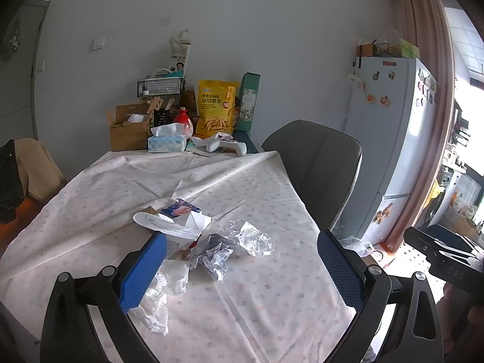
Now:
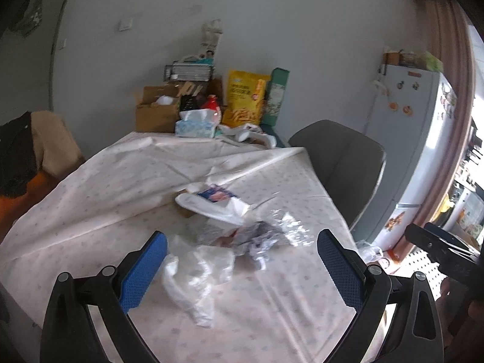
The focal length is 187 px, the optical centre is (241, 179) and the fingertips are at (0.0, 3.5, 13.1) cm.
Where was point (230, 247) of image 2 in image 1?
[186, 260]
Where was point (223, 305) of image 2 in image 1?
[181, 314]
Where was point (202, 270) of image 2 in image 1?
[157, 282]
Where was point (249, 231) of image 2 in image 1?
[203, 244]
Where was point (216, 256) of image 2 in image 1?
[171, 268]
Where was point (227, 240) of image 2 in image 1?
[186, 253]
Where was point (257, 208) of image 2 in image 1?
[220, 219]
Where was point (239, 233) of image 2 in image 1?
[195, 246]
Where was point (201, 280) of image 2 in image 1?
[158, 291]
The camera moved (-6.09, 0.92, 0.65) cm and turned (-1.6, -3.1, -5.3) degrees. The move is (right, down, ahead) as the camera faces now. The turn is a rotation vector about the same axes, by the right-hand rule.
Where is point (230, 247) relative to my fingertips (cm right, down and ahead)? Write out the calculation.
Match in image 1: (186, 260)
Lens distortion: too large to triangulate
Depth ≈ 23.8 cm
Right of the camera ≈ -1.5 cm
Down from the camera ≈ 9.0 cm
Offset = (right, down, depth) - fingertips = (-1.5, 9.0, 23.8) - (0.0, 3.5, 13.1) = (-1.5, 5.5, 10.7) cm
Between the fingers? no
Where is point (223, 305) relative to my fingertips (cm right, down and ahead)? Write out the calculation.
Match in image 1: (181, 314)
Lens distortion: too large to triangulate
Depth ≈ 19.2 cm
Right of the camera ≈ -2.3 cm
Down from the camera ≈ 15.5 cm
Offset = (right, down, depth) - fingertips = (-2.3, 15.5, 19.2) - (0.0, 3.5, 13.1) = (-2.3, 12.0, 6.1) cm
Between the fingers? no
